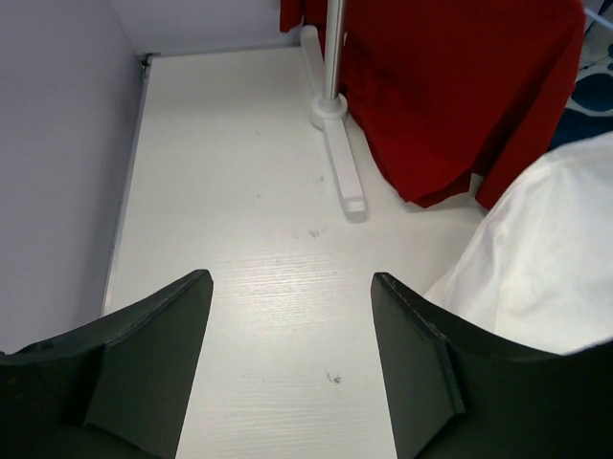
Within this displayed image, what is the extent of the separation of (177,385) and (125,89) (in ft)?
2.168

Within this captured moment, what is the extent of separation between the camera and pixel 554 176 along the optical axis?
0.373 m

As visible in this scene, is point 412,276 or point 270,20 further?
point 270,20

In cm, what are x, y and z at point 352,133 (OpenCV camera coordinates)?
(7.8, -15.8, 57.8)

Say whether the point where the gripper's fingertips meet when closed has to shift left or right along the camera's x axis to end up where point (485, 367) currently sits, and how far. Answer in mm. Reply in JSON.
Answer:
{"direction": "right", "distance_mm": 34}

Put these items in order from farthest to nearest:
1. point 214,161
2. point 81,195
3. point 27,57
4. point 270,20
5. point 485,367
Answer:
point 270,20 → point 214,161 → point 81,195 → point 27,57 → point 485,367

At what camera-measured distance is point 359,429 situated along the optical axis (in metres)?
0.409

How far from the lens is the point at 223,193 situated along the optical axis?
547 millimetres

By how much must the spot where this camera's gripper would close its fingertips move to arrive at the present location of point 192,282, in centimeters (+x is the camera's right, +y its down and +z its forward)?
(-3.3, -0.1, -1.9)

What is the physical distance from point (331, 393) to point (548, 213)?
0.301 meters

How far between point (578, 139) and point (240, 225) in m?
0.481

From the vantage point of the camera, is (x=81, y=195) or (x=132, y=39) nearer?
(x=81, y=195)

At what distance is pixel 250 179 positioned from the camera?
0.555m

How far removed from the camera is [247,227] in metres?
0.522

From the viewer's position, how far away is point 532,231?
380 mm

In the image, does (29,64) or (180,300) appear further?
(29,64)

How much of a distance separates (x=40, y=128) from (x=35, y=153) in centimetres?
3.3

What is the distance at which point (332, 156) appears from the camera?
541 mm

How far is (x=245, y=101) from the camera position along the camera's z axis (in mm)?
619

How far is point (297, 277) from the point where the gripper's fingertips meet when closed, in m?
0.340

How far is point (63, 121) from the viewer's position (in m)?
0.471

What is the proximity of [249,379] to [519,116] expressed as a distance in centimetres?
41.3

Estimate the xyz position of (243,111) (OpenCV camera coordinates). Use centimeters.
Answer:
(-9.6, -20.3, 61.1)

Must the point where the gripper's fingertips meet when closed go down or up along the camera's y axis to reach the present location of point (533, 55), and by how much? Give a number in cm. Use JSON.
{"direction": "up", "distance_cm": 17.5}

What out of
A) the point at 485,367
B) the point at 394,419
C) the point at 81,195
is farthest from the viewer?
the point at 81,195

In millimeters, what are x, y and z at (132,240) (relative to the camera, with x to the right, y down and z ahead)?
(-239, 7, 524)

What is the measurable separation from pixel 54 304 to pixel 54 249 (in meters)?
0.065
